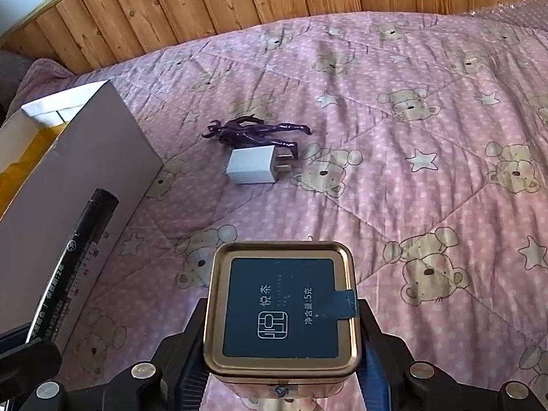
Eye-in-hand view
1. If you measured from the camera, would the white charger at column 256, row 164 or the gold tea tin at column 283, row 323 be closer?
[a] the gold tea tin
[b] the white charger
[a] the gold tea tin
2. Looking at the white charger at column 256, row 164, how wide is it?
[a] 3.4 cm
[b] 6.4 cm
[a] 3.4 cm
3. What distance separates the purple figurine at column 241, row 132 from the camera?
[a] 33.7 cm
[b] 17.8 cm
[a] 33.7 cm
